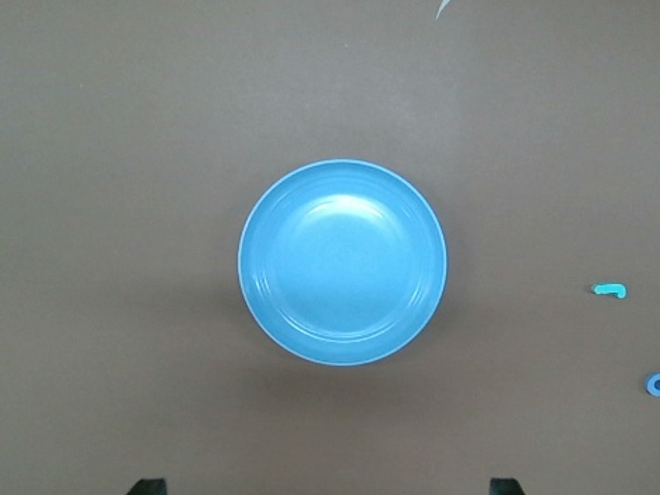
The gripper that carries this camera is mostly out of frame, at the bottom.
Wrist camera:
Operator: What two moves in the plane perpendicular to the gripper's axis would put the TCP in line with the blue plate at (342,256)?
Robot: The alignment correction needed for the blue plate at (342,256) in the gripper frame is 1.2 cm to the left and 5.7 cm up.
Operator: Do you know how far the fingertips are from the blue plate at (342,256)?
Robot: Distance from the claw tips to the blue plate at (342,256) is estimated at 38.1 cm.
